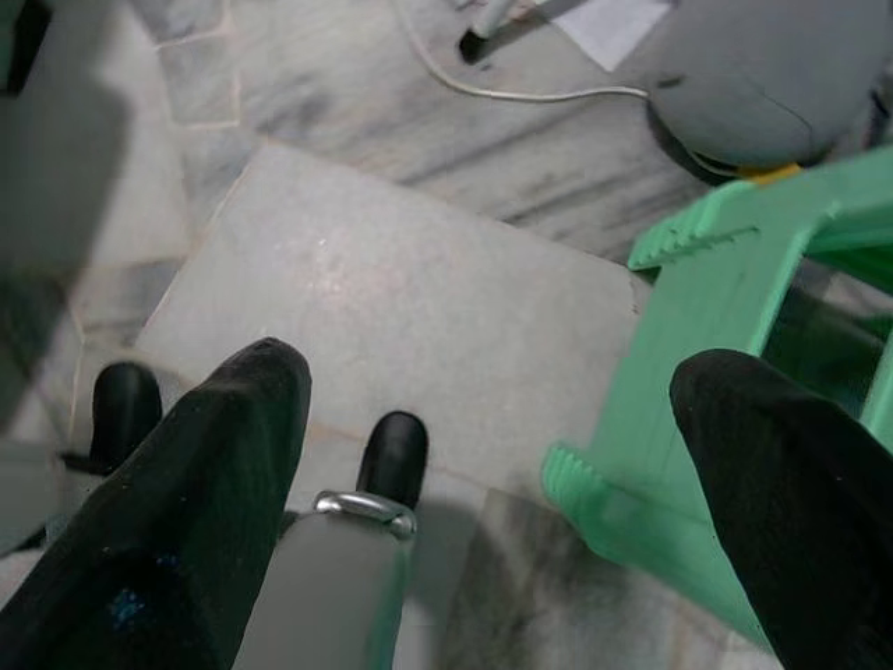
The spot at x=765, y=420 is 23 inches above the floor.
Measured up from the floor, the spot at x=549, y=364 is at 0 inches.
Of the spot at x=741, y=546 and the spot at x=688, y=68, the spot at x=741, y=546 is higher.
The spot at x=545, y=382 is 0 inches above the floor.
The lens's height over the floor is 26 inches.
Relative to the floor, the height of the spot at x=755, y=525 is 23 inches.
